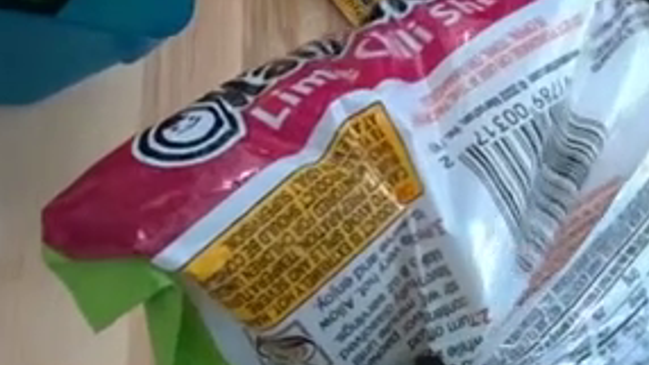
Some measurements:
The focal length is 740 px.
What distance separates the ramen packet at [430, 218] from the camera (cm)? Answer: 10.4 centimetres.
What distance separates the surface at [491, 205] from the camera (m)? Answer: 0.108 metres.
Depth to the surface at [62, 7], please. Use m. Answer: 0.210 metres.
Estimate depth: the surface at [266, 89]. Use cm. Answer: 10.8 centimetres.
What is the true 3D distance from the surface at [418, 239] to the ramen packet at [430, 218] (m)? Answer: 0.003 metres.
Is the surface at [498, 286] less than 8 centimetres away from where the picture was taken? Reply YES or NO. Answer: NO.
